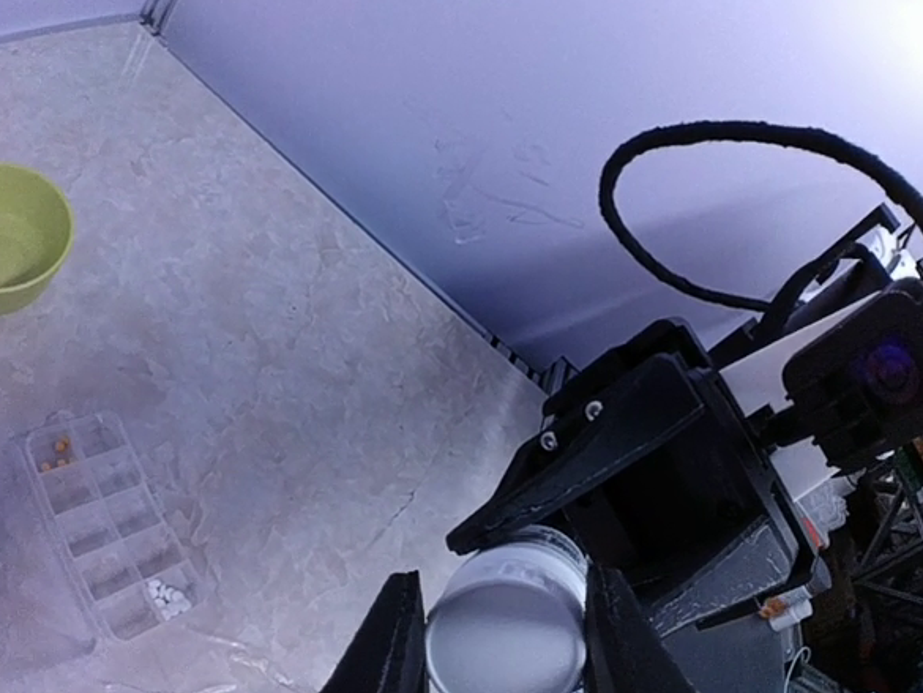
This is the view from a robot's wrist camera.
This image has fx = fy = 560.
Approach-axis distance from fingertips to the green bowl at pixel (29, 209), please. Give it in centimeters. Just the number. 23.2
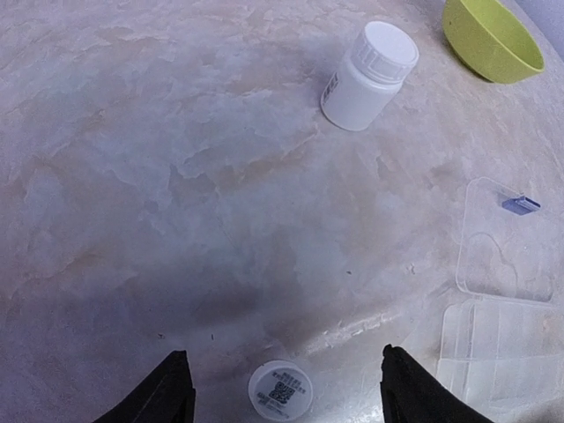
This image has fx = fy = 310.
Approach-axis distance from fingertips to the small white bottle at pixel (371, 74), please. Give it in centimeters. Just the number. 8.0
